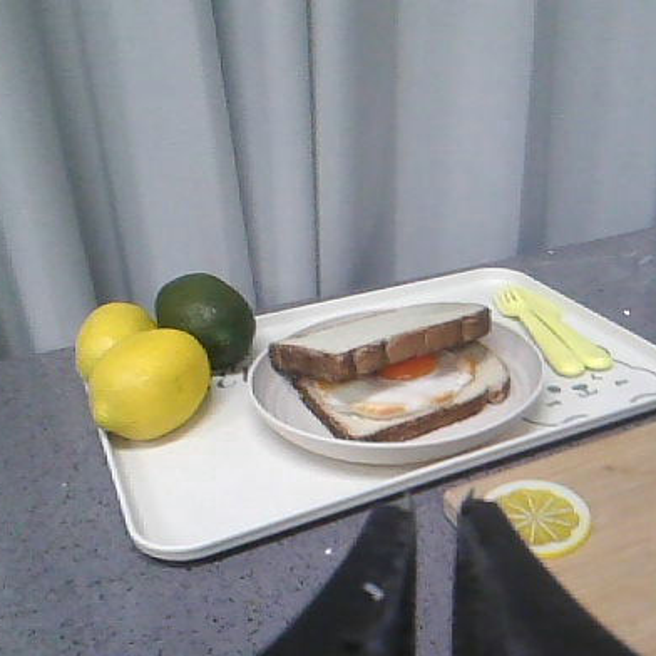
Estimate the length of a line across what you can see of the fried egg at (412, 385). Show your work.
True size ~ 10.1 cm
Edge pixels: (330, 405), (473, 372)
Size in pixels = sqrt((473 - 330)**2 + (405 - 372)**2) = 147 px
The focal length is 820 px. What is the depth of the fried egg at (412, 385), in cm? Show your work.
Distance = focal length * true size / size in pixels = 820 * 10.1 / 147 = 56.3 cm
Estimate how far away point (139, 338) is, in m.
0.525
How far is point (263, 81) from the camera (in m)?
0.653
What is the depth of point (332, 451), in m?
0.484
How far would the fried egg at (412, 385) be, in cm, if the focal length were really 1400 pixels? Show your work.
Distance = focal length * true size / size in pixels = 1400 * 10.1 / 147 = 96.2 cm
